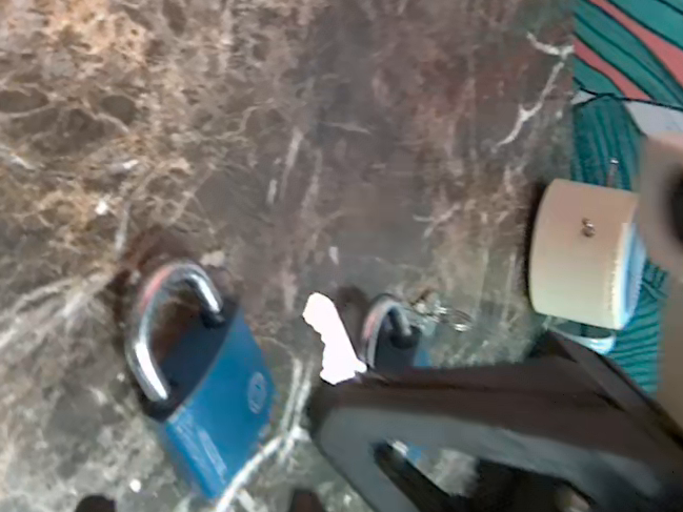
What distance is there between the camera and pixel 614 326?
1.638 ft

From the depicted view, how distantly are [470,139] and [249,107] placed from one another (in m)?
0.199

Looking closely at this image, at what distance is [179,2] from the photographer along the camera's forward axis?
0.175 meters

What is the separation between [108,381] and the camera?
0.175 metres

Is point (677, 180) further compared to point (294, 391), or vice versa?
point (294, 391)

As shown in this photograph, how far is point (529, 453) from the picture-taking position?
198mm

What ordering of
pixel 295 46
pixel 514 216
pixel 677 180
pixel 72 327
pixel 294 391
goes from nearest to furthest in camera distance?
1. pixel 72 327
2. pixel 677 180
3. pixel 295 46
4. pixel 294 391
5. pixel 514 216

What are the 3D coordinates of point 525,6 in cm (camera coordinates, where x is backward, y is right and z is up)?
(-44.2, 10.7, 14.3)

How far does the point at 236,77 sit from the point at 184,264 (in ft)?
0.184

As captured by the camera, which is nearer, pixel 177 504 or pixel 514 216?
pixel 177 504

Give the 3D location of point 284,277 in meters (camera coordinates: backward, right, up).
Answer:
(-0.241, -0.021, -0.005)

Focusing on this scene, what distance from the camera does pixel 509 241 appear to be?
1.532ft

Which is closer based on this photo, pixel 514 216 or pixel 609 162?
pixel 514 216

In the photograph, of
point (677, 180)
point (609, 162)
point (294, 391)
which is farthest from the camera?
point (609, 162)

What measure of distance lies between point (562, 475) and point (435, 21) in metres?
0.195

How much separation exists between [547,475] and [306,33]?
0.450ft

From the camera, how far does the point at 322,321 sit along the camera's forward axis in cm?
27.0

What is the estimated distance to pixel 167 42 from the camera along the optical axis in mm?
173

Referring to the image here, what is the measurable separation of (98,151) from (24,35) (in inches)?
1.28

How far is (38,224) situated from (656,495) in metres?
0.157

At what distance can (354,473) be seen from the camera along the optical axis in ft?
0.676

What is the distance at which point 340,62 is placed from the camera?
0.254 m

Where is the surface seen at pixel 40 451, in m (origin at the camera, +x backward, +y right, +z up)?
(-0.159, -0.069, -0.041)
